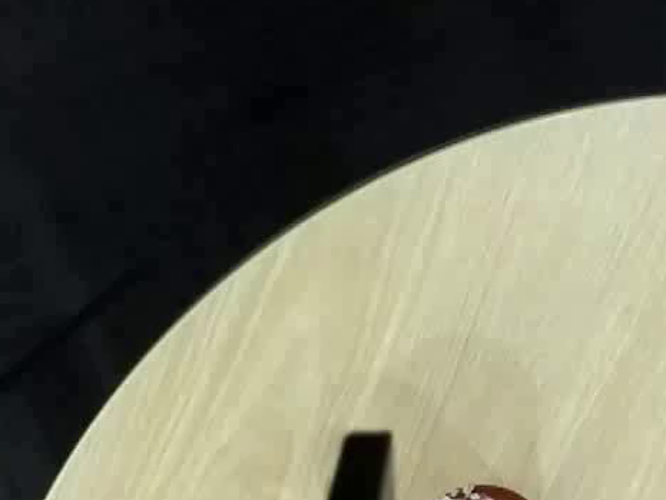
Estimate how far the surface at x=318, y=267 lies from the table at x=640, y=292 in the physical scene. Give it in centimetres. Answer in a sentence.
The table at x=640, y=292 and the surface at x=318, y=267 are 18.9 centimetres apart.

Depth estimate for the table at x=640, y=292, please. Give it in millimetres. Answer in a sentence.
The table at x=640, y=292 has a depth from the camera of 602 millimetres.

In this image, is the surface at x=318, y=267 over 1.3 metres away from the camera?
no

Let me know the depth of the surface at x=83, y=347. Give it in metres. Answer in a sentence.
The surface at x=83, y=347 has a depth from the camera of 1.387 metres.

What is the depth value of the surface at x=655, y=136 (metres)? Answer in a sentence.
The distance between the lens and the surface at x=655, y=136 is 0.586 metres.

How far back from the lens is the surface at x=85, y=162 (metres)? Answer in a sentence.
The camera sees the surface at x=85, y=162 at a depth of 1.350 metres.

